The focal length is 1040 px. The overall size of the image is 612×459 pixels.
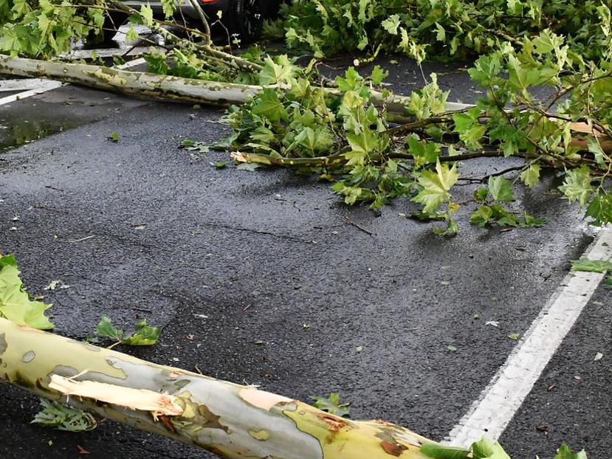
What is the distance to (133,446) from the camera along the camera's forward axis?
3357 millimetres

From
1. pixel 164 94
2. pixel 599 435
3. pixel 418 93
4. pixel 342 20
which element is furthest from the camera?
pixel 342 20

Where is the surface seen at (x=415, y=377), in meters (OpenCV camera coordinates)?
(0.40, 0.54, 3.84)

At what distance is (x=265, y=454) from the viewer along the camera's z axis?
2892 millimetres

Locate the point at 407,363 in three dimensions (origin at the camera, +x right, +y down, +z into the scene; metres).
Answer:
(0.38, 0.50, 3.95)

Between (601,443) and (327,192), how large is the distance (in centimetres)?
300

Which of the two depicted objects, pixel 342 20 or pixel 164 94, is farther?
pixel 342 20

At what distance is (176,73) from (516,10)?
278cm

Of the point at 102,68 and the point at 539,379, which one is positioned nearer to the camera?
the point at 539,379

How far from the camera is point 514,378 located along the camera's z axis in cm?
384

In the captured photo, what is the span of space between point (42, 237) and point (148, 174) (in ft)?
4.27

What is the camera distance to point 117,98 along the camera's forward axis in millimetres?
8854

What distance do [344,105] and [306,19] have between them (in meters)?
5.00

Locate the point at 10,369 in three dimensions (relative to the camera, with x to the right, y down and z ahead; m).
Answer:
(-0.95, 0.45, 3.35)

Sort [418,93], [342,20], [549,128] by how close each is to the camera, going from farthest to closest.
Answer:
1. [342,20]
2. [418,93]
3. [549,128]

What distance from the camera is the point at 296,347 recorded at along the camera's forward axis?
407cm

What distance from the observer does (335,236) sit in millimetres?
5373

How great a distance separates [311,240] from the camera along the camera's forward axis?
5.31m

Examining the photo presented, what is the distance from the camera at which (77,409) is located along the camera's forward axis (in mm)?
3418

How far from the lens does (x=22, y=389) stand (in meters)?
3.59

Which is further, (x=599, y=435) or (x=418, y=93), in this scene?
(x=418, y=93)

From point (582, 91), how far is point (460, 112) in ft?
2.22

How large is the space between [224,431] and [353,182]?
3310 mm
